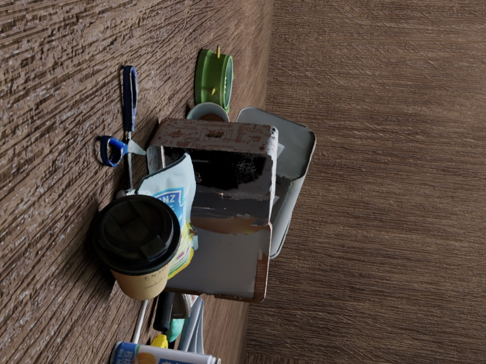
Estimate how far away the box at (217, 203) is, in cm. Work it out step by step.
Opposite edges: (215, 121), (215, 297)
True size across the view ≈ 25.9 cm
Size in pixels = 297 − 121 = 176 px
Focal length ≈ 540 px
Distance = focal length × true size ÷ size in pixels = 540 × 25.9 ÷ 176 = 79.5 cm
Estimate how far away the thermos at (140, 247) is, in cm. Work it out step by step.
Opposite edges: (137, 194), (137, 300)
True size across the view ≈ 11.9 cm
Size in pixels = 300 − 194 = 106 px
Distance = focal length × true size ÷ size in pixels = 540 × 11.9 ÷ 106 = 60.6 cm
